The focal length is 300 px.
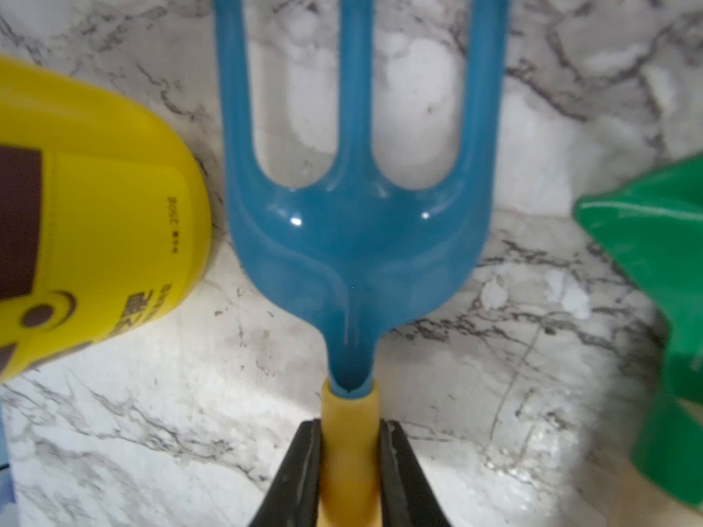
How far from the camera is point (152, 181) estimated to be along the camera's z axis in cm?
7.7

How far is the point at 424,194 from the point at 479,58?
3.3 centimetres

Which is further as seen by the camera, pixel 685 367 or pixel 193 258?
pixel 193 258

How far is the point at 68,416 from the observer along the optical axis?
0.155 m

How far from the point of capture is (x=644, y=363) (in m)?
0.077

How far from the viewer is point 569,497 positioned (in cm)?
8.8

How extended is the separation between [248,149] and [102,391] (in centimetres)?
13.8

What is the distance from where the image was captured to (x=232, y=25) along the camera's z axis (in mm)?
91

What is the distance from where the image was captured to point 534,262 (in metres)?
0.080

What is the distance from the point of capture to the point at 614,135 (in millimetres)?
71

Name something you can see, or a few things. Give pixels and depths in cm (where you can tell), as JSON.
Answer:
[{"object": "green rake", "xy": [697, 297]}, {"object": "blue three-tined hand rake", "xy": [354, 236]}, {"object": "yellow container", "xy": [81, 205], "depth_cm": 6.1}]

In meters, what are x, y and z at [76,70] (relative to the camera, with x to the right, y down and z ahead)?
(-0.105, -0.069, 0.111)

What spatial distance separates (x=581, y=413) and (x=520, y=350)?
0.023 meters

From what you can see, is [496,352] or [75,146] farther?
[496,352]

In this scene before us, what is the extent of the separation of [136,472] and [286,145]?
169 millimetres

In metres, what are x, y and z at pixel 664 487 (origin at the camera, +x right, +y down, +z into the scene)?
(0.069, 0.046, 0.065)

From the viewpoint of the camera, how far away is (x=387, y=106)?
3.28 inches

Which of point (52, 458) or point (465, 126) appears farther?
point (52, 458)
